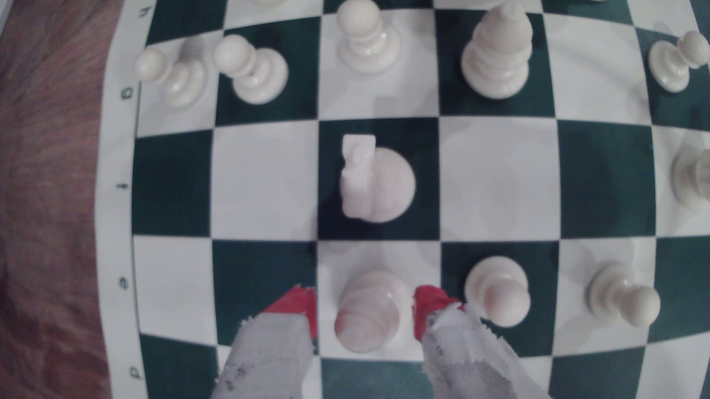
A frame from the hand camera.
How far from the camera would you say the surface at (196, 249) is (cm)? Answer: 14.5 cm
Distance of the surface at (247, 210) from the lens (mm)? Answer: 143 mm
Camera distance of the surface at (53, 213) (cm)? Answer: 15.7 cm
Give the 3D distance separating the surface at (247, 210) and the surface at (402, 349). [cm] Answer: 6.6 cm
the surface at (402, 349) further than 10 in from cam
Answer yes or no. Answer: No
